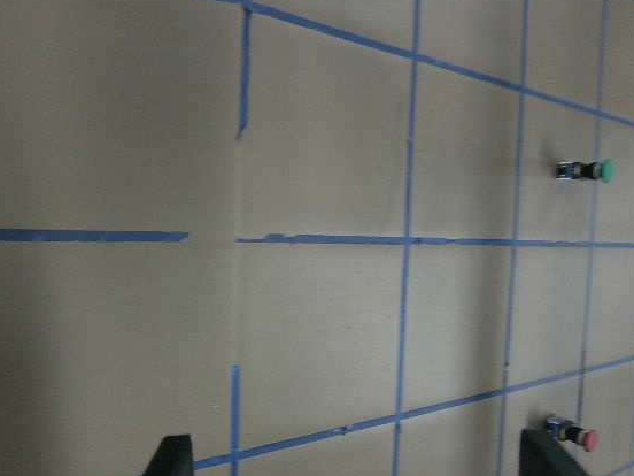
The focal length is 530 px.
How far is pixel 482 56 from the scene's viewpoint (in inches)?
30.16

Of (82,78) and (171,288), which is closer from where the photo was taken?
(82,78)

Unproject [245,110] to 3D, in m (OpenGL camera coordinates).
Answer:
(-0.074, 0.131, -0.554)

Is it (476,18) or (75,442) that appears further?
(476,18)

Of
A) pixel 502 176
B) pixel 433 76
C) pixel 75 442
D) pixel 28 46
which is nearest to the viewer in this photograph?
pixel 28 46

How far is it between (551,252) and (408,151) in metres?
0.380

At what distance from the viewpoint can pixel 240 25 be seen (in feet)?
1.783

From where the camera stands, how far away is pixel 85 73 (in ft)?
1.512

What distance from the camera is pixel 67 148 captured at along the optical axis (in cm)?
45.7

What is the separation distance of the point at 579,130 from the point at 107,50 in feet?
2.588

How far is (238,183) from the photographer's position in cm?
55.5

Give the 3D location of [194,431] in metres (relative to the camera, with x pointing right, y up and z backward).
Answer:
(-0.127, -0.201, -0.546)

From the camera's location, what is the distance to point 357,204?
652 millimetres

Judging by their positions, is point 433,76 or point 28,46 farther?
point 433,76

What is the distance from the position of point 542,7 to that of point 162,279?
2.364 ft

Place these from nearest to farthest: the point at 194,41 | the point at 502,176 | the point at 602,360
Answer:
the point at 194,41, the point at 502,176, the point at 602,360

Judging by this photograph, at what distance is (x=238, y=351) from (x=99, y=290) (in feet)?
0.531

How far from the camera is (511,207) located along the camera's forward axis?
0.836 meters

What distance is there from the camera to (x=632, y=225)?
1.076 meters

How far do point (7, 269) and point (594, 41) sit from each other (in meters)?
0.966

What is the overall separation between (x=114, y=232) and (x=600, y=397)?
985mm

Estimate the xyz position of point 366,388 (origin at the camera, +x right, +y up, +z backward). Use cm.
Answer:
(6.4, -19.4, -68.4)

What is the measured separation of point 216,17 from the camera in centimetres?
52.8
